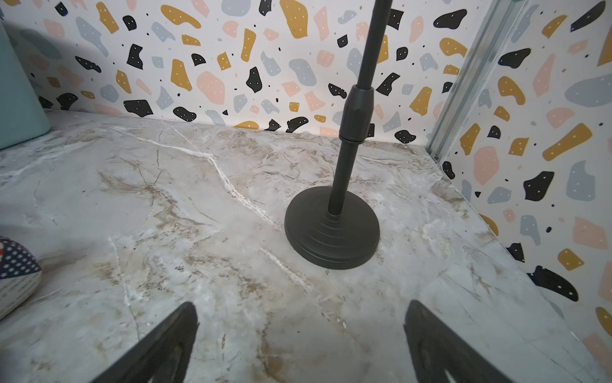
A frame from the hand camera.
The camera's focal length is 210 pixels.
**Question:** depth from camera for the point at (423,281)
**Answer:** It's about 21.7 centimeters away.

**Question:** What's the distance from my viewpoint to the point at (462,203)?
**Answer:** The point at (462,203) sits about 31.6 centimeters away.

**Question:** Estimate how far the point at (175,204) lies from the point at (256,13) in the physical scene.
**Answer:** Straight line: 32.8 centimeters.

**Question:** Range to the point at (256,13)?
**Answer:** The camera is 37.0 centimeters from the point at (256,13).

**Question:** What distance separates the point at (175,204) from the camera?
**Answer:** About 26.7 centimeters from the camera.

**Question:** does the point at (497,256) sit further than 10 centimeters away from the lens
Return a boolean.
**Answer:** True

